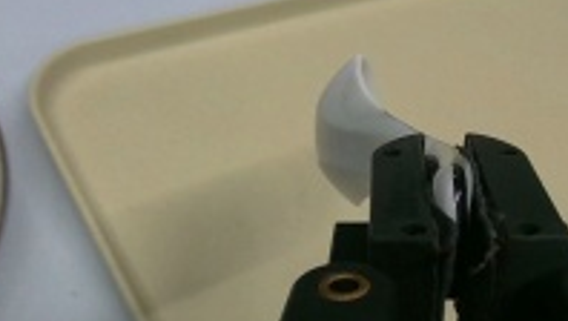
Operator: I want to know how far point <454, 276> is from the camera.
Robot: 3.6 in
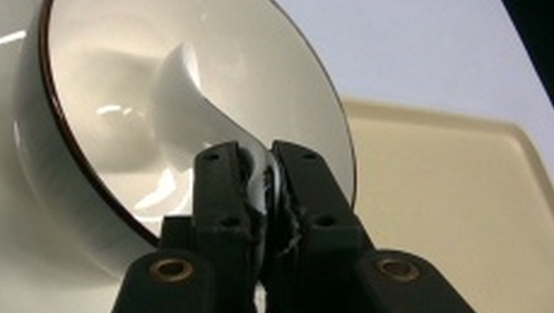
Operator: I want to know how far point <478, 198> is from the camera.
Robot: 17.3 in
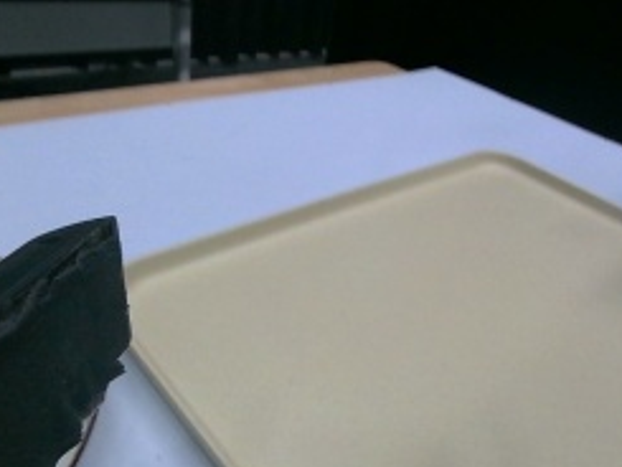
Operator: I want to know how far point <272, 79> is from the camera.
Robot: 26.3 in
